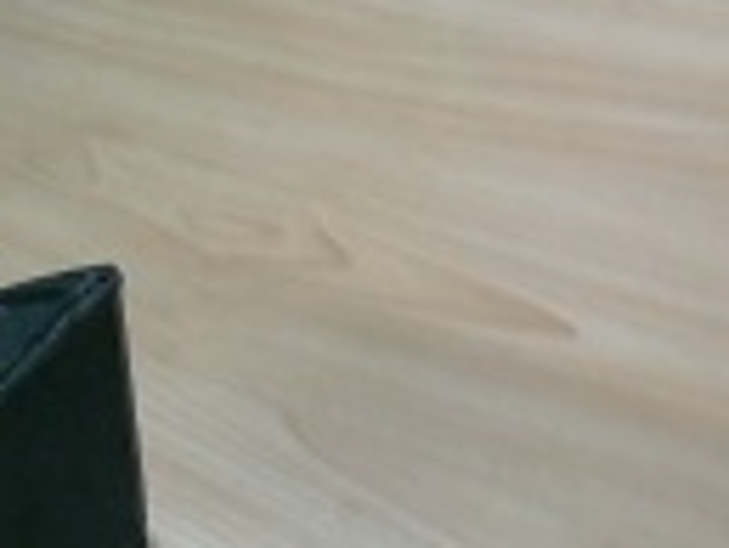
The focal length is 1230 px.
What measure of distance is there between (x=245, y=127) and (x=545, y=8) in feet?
0.344

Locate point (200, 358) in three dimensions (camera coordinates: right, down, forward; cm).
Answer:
(-4.2, 2.2, 34.1)

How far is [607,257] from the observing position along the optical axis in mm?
325

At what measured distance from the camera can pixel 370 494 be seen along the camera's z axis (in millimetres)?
297

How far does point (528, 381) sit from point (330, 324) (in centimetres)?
6.0

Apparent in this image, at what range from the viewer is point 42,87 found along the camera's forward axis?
44.6cm

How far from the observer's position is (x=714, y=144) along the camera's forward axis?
341 mm

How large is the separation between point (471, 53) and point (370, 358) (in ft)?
0.401

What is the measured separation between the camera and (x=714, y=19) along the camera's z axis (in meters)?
0.376

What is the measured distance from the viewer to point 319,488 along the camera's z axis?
0.303 m

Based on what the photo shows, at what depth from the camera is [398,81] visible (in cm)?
39.6

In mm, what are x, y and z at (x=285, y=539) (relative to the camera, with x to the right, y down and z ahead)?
(-17, 62, 296)

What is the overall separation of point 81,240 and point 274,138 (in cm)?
6.5

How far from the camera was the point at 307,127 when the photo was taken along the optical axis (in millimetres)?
394

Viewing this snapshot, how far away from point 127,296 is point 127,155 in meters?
0.062

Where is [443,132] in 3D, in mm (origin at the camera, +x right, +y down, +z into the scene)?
(25, -43, 374)

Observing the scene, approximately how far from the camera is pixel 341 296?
34.1 cm
